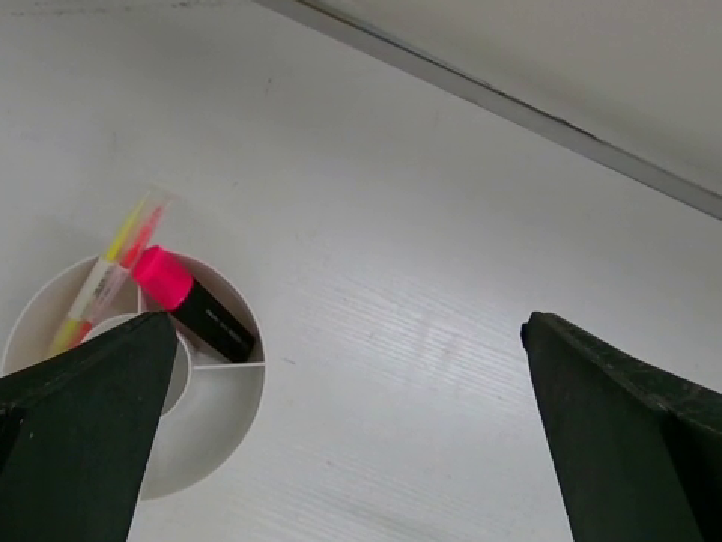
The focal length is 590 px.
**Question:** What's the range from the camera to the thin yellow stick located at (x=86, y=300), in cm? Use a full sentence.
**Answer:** The thin yellow stick located at (x=86, y=300) has a depth from the camera of 34.2 centimeters.

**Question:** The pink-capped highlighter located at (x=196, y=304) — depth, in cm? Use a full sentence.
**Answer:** The distance between the lens and the pink-capped highlighter located at (x=196, y=304) is 36.8 centimeters.

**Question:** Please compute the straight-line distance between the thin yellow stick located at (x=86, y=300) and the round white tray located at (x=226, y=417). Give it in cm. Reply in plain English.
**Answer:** Straight-line distance, the thin yellow stick located at (x=86, y=300) to the round white tray located at (x=226, y=417): 10.9 centimeters.

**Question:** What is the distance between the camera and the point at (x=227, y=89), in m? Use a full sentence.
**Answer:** From the viewpoint of this photo, the point at (x=227, y=89) is 0.488 meters away.

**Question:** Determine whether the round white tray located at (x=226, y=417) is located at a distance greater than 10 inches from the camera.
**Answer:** Yes.

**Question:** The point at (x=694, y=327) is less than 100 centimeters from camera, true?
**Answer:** Yes.

